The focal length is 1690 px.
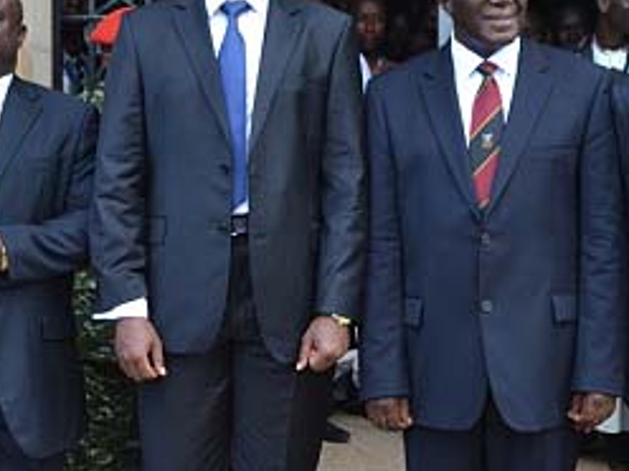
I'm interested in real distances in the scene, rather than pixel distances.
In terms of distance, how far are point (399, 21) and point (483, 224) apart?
6.87 m

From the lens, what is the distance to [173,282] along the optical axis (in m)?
4.49

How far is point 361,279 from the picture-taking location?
14.9 feet

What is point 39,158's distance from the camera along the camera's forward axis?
4.64 m

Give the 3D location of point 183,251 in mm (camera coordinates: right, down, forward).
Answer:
(-347, 44, 4489)

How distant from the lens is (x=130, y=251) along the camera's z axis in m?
4.47

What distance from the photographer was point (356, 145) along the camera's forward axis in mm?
4558

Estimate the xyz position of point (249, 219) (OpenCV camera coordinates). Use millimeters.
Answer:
(-171, -43, 4478)

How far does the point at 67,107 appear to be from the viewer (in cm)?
474

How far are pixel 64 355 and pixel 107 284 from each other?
33cm

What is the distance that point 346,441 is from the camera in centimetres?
781

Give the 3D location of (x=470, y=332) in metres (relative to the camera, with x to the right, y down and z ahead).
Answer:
(0.41, 0.26, 4.44)

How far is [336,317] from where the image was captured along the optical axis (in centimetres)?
449

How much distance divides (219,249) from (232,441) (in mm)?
577

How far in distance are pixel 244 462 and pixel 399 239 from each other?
75cm

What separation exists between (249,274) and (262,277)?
38 millimetres

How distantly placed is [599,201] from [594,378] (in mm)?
465

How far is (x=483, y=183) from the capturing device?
4.44m
